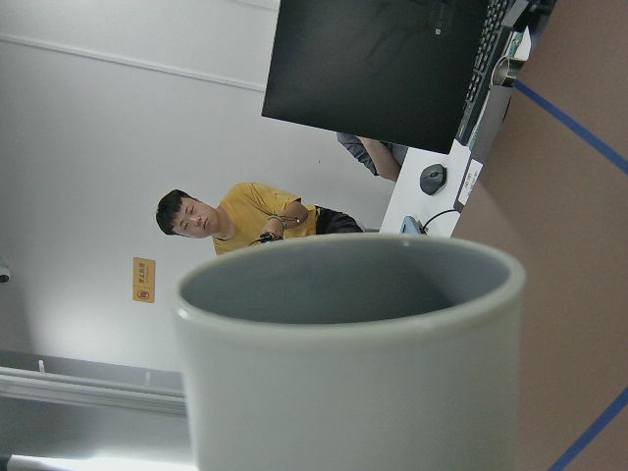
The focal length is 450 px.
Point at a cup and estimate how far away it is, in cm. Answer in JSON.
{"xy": [339, 352], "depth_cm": 8.0}
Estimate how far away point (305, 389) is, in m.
0.081
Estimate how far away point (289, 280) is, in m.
0.147
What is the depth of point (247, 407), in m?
0.086
